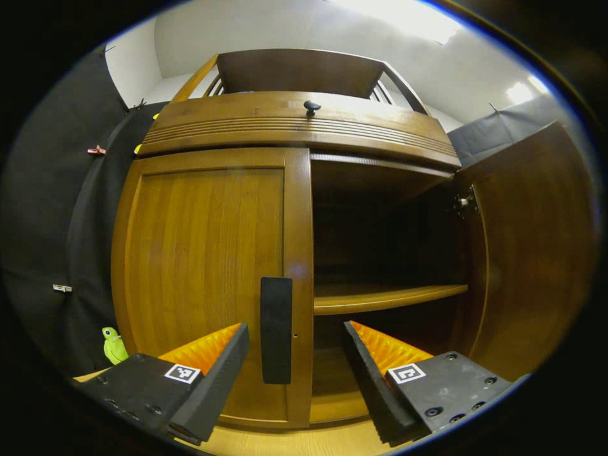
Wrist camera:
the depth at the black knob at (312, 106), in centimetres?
approximately 25 centimetres
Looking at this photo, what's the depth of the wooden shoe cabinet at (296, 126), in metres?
approximately 0.26 metres
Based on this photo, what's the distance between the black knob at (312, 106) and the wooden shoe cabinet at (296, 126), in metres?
approximately 0.05 metres
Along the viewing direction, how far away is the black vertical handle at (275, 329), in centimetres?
approximately 17 centimetres
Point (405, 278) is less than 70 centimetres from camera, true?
yes
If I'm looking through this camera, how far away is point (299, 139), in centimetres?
approximately 25 centimetres
